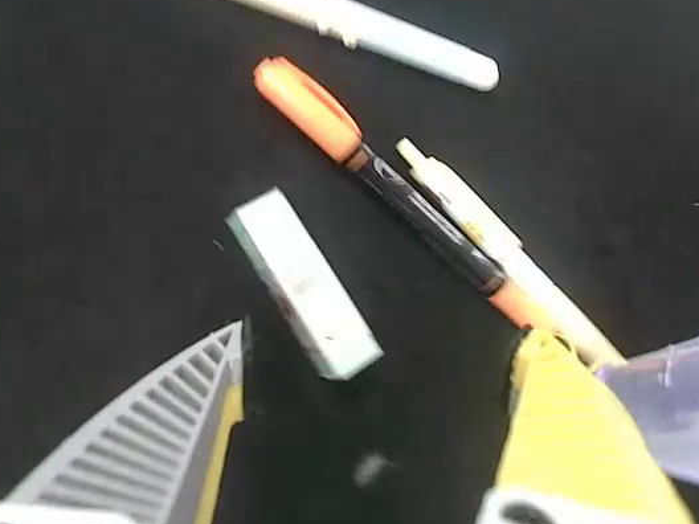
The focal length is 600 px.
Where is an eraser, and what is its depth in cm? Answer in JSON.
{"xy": [303, 285], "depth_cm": 19.0}
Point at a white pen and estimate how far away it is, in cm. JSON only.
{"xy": [317, 3], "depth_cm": 22.5}
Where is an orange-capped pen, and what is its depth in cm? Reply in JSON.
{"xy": [383, 176], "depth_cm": 21.6}
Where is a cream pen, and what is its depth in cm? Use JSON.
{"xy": [486, 242], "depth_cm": 22.2}
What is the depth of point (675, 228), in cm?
26.8
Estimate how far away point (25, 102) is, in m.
0.191
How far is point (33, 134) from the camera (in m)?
0.189
